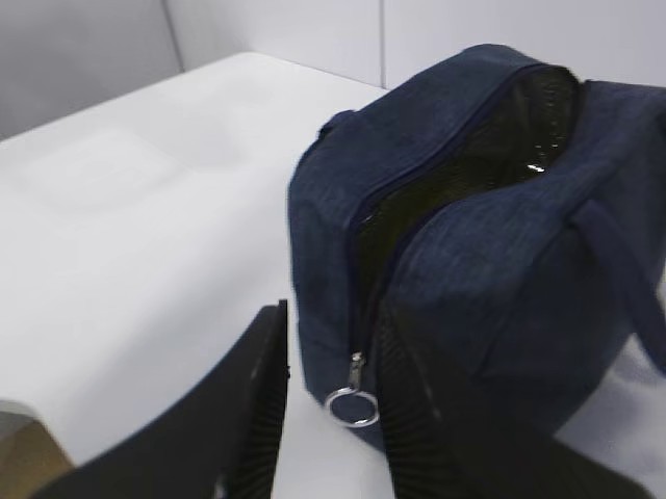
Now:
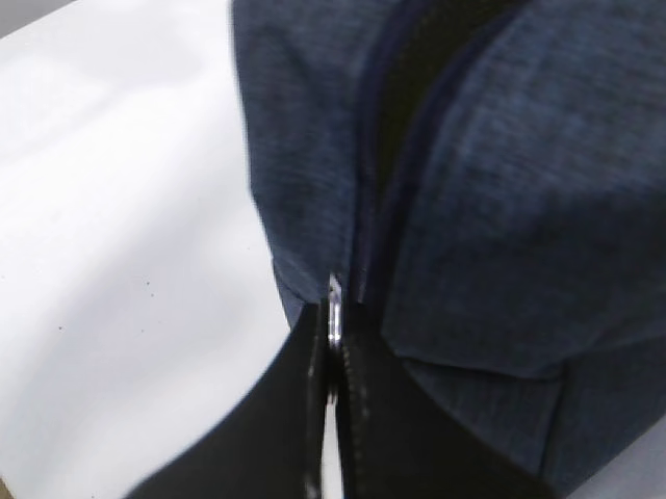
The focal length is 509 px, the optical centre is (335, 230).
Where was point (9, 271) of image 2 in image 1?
[73, 312]
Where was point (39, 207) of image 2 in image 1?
[96, 263]
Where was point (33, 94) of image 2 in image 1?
[89, 169]
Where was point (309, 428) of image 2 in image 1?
on the gripper
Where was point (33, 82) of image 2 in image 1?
[89, 159]
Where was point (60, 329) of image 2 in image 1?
[116, 360]
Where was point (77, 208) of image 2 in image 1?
[129, 267]
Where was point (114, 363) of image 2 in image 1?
[160, 388]
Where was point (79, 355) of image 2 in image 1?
[132, 380]
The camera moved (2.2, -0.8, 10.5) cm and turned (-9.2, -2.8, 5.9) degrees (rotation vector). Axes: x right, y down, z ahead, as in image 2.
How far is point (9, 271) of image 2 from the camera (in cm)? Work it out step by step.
Match in image 1: (73, 312)
Lens distortion: small
With the camera's turn undone = (73, 312) rotated by (9.2, 2.8, -5.9) degrees = (113, 253)
Parallax in x = 113 - 9 = 104 px
Pixels from centre = 113 - 335 = -222 px
Depth = (focal length · move right - pixels from centre · move ahead) / parallax = (509 · 2.2 - (-222) · 10.5) / 104 = (1119.8 - (-2331)) / 104 = 3450.8 / 104 = 33.2 cm
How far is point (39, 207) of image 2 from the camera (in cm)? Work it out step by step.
Match in image 1: (96, 263)
Lens distortion: small
With the camera's turn undone = (96, 263) rotated by (9.2, 2.8, -5.9) degrees = (126, 204)
Parallax in x = 126 - 39 = 87 px
Pixels from centre = 126 - 335 = -209 px
Depth = (focal length · move right - pixels from centre · move ahead) / parallax = (509 · 2.2 - (-209) · 10.5) / 87 = (1119.8 - (-2194.5)) / 87 = 3314.3 / 87 = 38.1 cm
